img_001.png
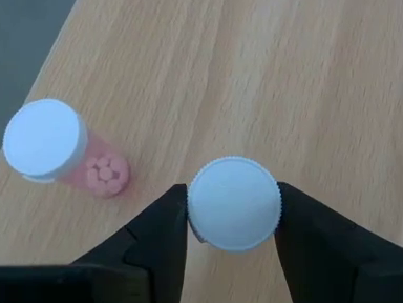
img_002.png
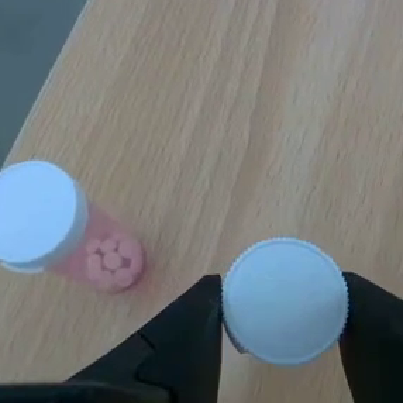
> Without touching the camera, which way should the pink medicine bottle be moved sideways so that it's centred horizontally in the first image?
Right
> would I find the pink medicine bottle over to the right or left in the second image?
Left
